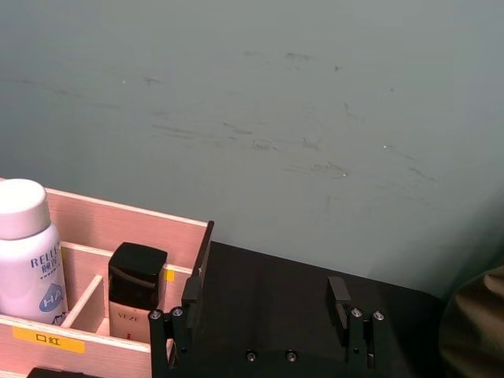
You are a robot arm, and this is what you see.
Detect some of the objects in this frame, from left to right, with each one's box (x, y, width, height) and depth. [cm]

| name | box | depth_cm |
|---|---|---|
| white bottle | [0, 179, 68, 146] | 21.4 |
| wooden organizer box | [0, 189, 213, 189] | 30.9 |

